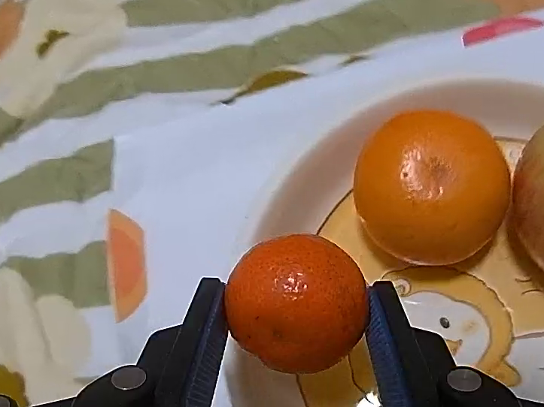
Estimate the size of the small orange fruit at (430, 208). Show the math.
Real span ≈ 5.5 cm
Edge pixels: (428, 264), (435, 110)
Span in pixels = √((435 - 428)² + (264 - 110)²) = 154 px
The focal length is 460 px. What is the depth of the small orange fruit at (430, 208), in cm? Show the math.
Depth = focal length × real span / span in pixels = 460 × 5.5 / 154 = 16.4 cm
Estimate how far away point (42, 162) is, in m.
0.527
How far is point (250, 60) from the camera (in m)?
0.561
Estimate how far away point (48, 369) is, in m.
0.387
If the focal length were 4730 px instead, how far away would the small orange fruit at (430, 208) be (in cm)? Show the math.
Depth = focal length × real span / span in pixels = 4730 × 5.5 / 154 = 168.9 cm
